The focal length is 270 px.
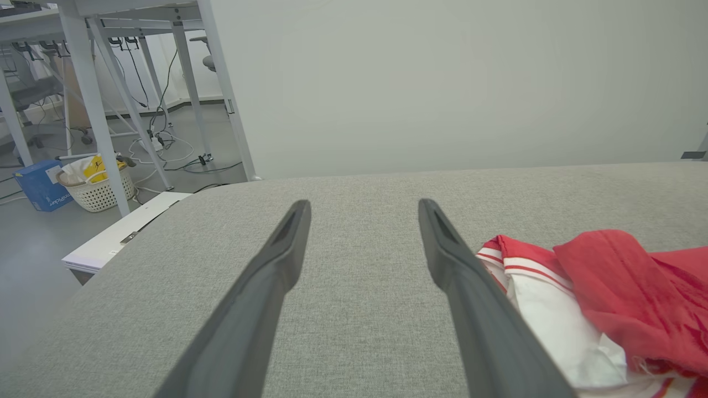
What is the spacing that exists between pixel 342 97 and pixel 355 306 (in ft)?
1.68

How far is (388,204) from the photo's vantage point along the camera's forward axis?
372 mm

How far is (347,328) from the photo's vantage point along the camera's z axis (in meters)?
0.22

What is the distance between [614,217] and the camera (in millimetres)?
312

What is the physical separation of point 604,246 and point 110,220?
62.15 inches

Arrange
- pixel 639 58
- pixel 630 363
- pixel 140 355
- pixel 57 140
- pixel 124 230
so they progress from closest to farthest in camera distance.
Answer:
1. pixel 630 363
2. pixel 140 355
3. pixel 639 58
4. pixel 124 230
5. pixel 57 140

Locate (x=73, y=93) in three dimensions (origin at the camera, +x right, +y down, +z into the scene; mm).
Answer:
(-2062, -704, 1874)

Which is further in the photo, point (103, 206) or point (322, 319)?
point (103, 206)

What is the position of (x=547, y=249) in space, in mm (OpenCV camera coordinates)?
(202, 63, 277)

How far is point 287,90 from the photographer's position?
0.64 metres

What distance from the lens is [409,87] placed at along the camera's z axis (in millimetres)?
613

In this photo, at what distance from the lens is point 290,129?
0.69 meters

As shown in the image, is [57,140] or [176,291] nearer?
[176,291]

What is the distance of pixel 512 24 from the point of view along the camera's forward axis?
1.753 feet

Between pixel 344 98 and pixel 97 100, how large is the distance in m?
0.84

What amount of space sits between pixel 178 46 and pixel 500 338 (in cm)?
167.4

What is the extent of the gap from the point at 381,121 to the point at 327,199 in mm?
334

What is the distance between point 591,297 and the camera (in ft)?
0.65

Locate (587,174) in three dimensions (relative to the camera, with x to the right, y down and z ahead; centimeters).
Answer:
(37.6, -2.2, 42.4)

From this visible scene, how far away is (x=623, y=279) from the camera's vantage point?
19.4cm

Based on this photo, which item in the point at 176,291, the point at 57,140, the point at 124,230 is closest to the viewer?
the point at 176,291

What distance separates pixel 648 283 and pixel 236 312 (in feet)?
0.93

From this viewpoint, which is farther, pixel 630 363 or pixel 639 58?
pixel 639 58
